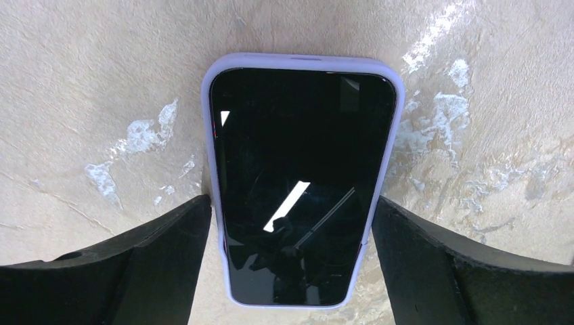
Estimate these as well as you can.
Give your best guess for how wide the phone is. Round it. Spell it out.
Eight centimetres

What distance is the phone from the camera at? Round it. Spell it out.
Eleven centimetres

